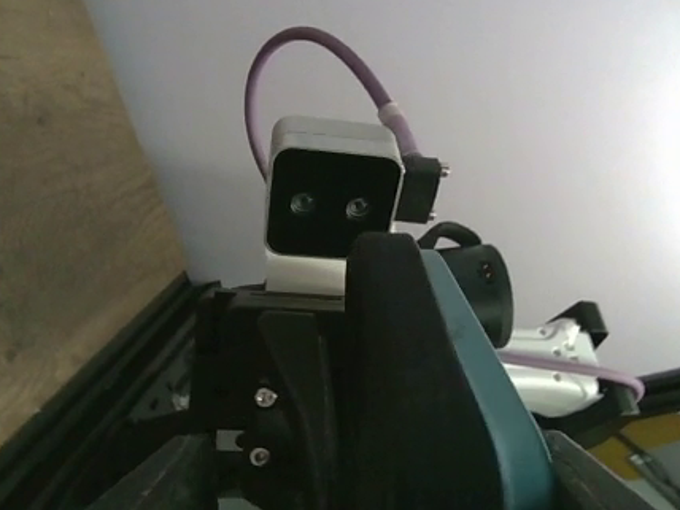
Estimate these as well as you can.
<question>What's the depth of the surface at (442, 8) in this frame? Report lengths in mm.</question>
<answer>679 millimeters</answer>
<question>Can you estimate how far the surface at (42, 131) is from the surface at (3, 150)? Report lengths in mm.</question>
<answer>59 millimeters</answer>
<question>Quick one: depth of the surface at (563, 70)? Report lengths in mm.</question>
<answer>684 millimeters</answer>
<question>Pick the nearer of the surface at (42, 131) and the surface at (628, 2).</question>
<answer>The surface at (42, 131)</answer>
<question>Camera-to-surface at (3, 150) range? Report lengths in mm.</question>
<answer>484 millimeters</answer>
